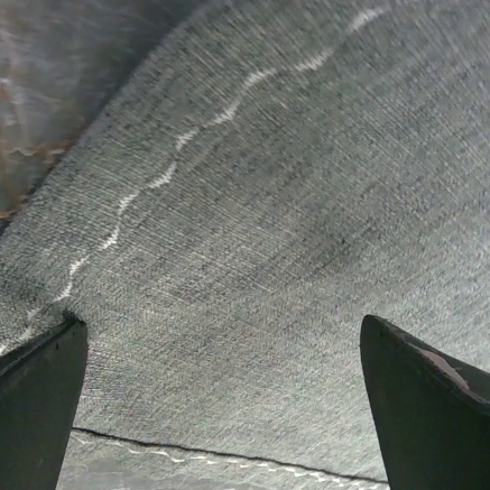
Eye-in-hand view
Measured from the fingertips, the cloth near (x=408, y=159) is 72 millimetres away.
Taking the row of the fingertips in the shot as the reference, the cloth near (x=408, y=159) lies above it.
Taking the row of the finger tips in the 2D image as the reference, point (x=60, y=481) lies below it.
